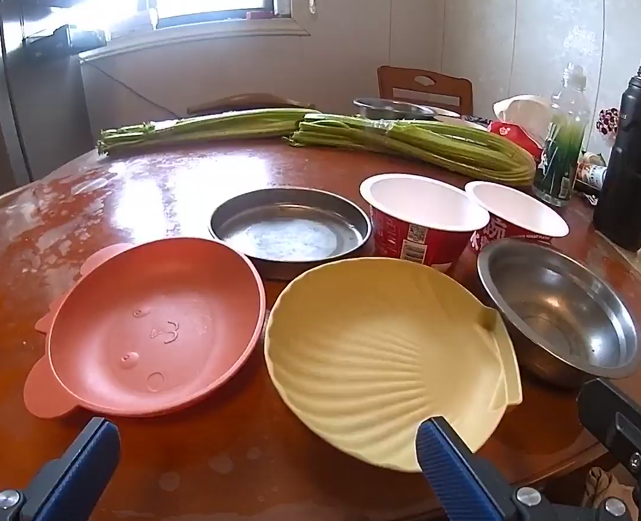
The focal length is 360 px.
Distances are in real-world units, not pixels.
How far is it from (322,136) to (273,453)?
1.695 ft

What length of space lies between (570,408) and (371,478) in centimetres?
14.6

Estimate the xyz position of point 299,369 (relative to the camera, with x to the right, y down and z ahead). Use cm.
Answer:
(-1.0, 5.6, 18.0)

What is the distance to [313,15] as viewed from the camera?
121.6 centimetres

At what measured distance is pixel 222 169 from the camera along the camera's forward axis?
47.2 cm

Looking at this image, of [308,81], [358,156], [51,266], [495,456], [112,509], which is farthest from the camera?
[308,81]

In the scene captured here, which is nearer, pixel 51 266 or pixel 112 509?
pixel 112 509

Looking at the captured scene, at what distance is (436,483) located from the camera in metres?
0.09

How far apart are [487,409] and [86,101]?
1573 millimetres

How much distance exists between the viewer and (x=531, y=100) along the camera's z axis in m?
0.52

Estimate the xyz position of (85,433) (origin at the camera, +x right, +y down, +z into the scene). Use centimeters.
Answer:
(-6.9, 5.0, 8.0)

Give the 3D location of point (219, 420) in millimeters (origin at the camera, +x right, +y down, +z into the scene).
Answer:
(-50, 80, 163)

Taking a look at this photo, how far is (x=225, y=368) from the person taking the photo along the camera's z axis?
18.0 cm

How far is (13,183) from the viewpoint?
26.01 inches

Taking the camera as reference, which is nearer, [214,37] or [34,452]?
[34,452]

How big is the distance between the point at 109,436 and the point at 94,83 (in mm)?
1513

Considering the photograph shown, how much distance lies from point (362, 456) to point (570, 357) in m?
0.13

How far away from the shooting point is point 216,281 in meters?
0.24

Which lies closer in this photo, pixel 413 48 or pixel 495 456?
pixel 495 456

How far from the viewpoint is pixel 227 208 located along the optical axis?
323 mm

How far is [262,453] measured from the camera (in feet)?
0.49

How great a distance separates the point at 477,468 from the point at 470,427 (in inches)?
3.42

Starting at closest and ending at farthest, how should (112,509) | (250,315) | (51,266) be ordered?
1. (112,509)
2. (250,315)
3. (51,266)
